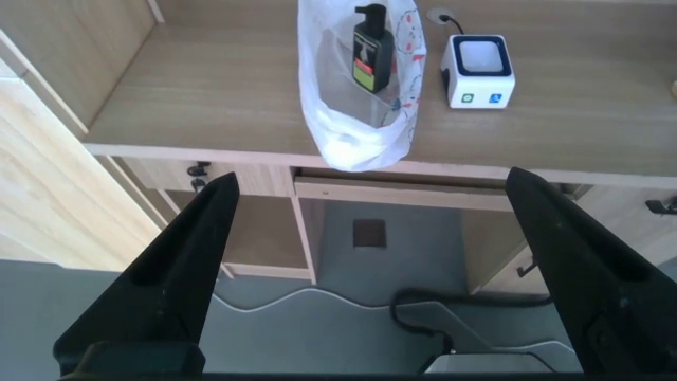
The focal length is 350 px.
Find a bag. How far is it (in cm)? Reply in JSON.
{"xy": [354, 127], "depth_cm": 41.9}
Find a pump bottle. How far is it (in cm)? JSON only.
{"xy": [373, 53], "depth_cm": 50.8}
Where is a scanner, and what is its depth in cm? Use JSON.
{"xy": [478, 69], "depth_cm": 52.0}
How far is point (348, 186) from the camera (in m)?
0.588
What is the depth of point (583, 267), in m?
0.088
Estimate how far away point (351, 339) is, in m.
1.024
